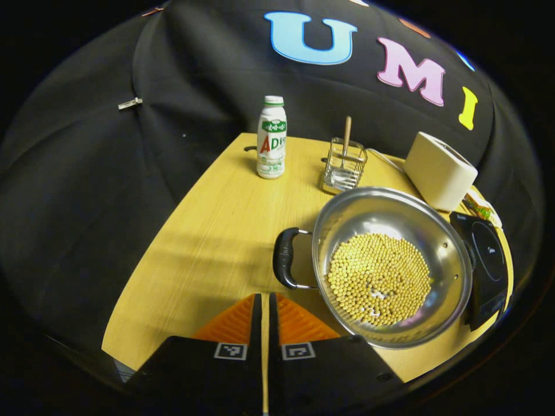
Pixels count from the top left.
camera to the point at 365,295 distance pls
Options: 203 mm | 133 mm
203 mm

In terms of depth, which comes first from the camera: the point at 267,278 or the point at 306,110?
Options: the point at 306,110 | the point at 267,278
the point at 267,278

From this vantage point, how far off is the point at 181,327?
Options: 69 mm | 149 mm | 219 mm | 102 mm
149 mm

Estimate the distance between the camera and the point at 276,283.
Options: 218 mm | 118 mm | 34 mm | 64 mm
218 mm

At what distance from the camera does the point at 324,136 appear?
Options: 63 mm | 305 mm | 139 mm | 668 mm
668 mm

